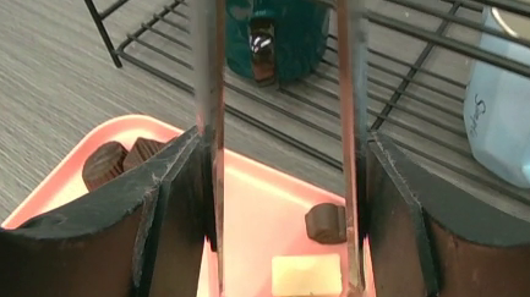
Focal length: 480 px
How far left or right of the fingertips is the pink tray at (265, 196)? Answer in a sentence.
It's 1.6 centimeters left.
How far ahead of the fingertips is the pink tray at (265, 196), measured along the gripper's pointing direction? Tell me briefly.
Estimated 5.6 centimeters.
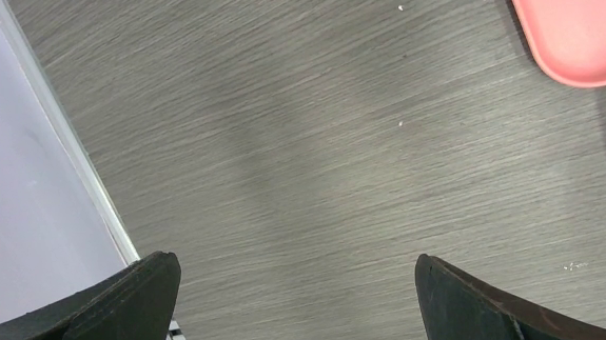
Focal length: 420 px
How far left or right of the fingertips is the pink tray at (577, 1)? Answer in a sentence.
It's 15.6 centimeters right.
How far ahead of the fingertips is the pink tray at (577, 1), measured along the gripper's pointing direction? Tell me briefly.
Estimated 15.3 centimeters.
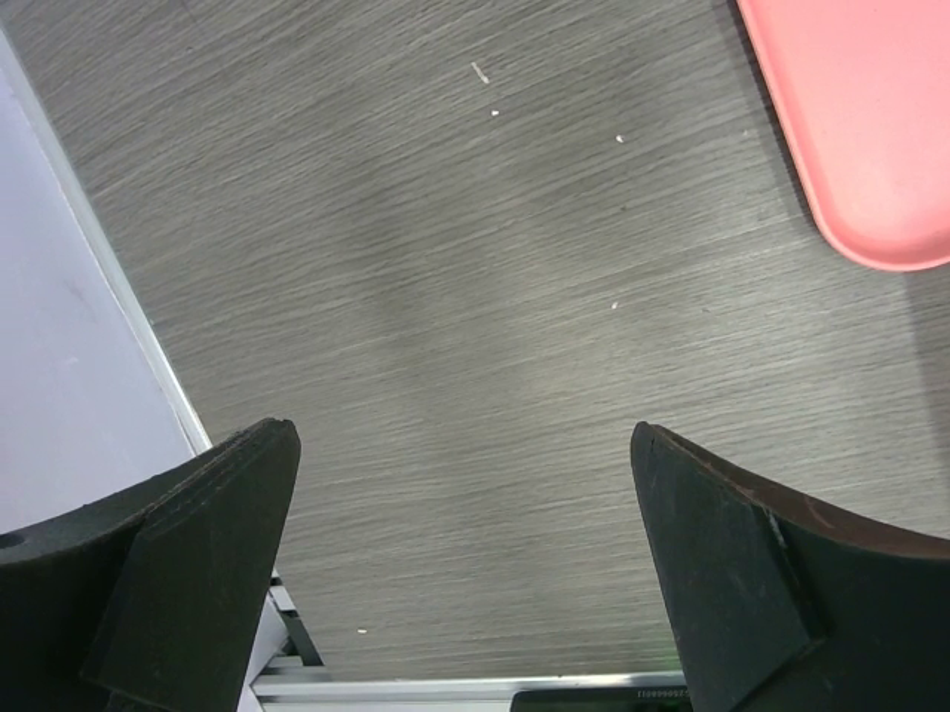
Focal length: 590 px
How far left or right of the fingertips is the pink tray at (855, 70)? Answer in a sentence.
It's 14.4 centimeters right.
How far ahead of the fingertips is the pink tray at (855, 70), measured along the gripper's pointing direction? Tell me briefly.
Estimated 13.4 centimeters.
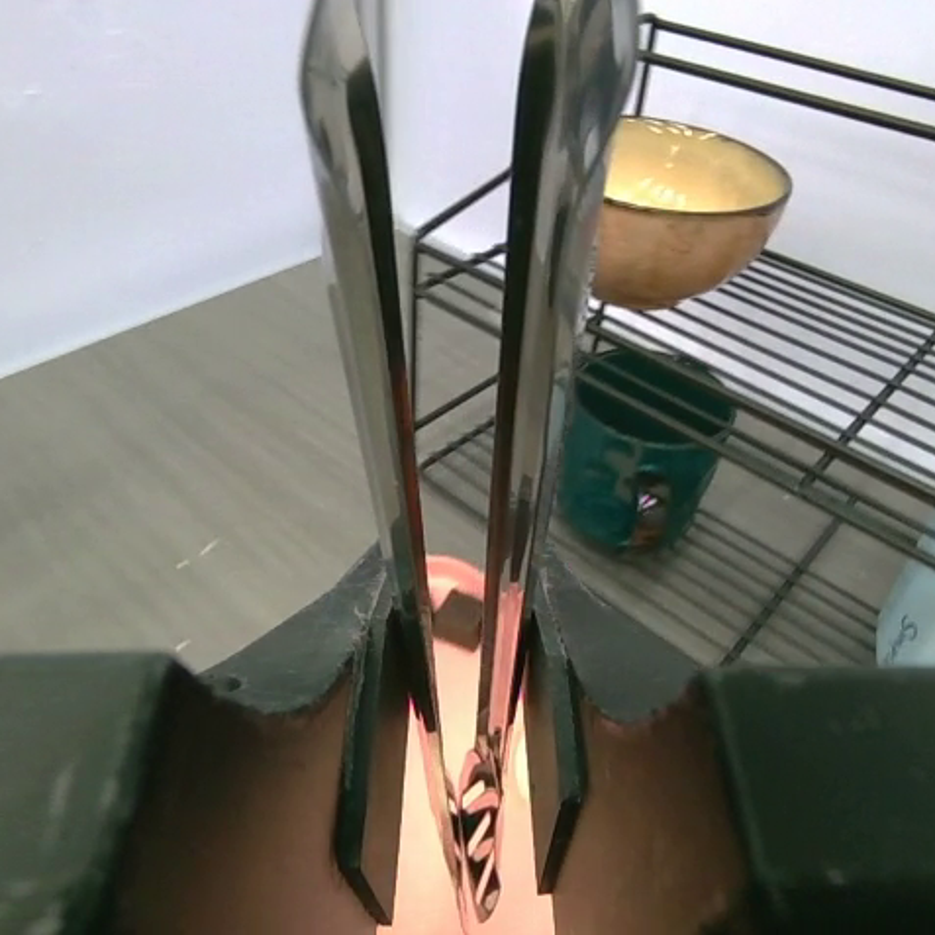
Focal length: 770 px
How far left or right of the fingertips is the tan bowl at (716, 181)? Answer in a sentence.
It's 12.2 centimeters right.
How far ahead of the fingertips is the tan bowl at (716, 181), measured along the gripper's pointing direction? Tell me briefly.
Estimated 28.0 centimeters.
